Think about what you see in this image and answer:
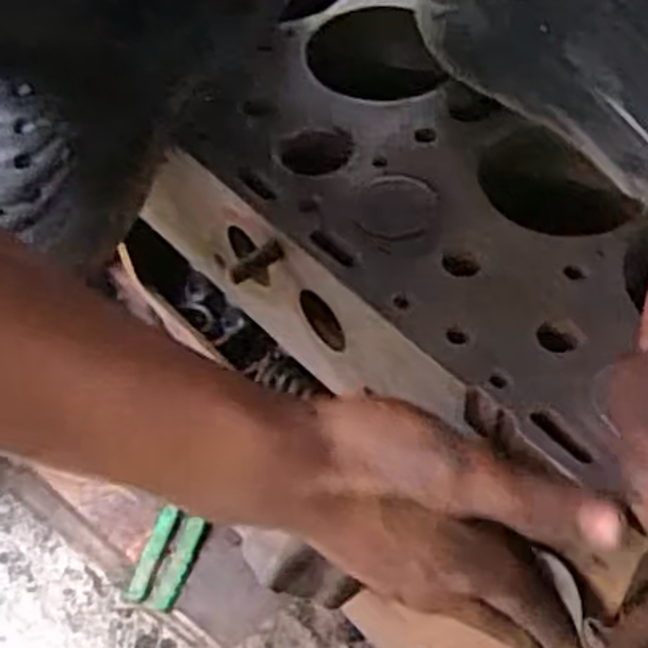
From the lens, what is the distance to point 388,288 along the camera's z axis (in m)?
0.40

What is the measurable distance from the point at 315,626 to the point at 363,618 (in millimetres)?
196

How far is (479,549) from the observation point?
1.155 ft

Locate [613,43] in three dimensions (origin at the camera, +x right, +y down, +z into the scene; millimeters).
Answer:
(120, -114, 396)

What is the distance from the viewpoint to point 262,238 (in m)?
0.45

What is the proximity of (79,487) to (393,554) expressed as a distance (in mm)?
682

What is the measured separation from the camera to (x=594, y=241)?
1.325 feet

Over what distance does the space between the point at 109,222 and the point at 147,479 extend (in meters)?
0.17

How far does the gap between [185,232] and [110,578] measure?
1.735 ft

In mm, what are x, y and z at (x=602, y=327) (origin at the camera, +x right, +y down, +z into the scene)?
(114, 2, 378)

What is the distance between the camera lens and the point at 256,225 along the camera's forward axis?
0.45 metres

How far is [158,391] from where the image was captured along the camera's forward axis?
0.32 metres

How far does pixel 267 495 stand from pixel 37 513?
27.81 inches

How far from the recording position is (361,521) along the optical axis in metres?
0.35

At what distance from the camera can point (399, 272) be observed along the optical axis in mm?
407

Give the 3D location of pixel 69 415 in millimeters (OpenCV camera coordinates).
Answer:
(-78, 30, 301)

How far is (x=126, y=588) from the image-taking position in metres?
0.92
